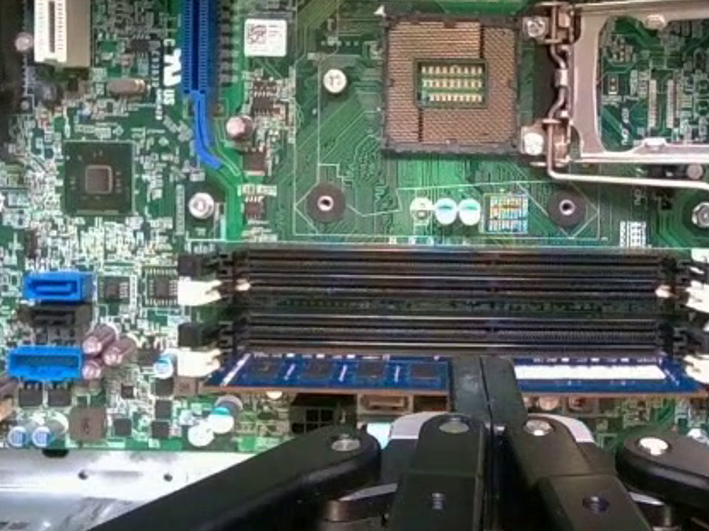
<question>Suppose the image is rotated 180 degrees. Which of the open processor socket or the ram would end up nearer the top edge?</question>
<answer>the ram</answer>
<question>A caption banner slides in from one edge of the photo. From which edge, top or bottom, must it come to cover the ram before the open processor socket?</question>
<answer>bottom</answer>
